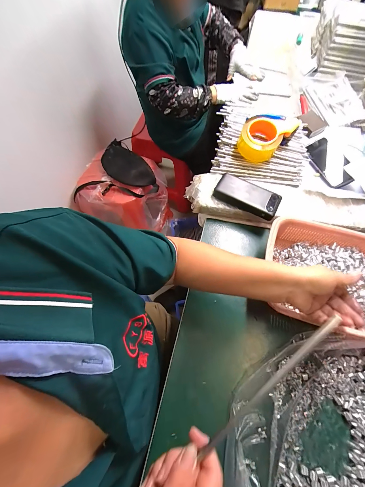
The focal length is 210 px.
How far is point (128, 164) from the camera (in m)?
0.87
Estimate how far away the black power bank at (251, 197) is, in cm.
51.5
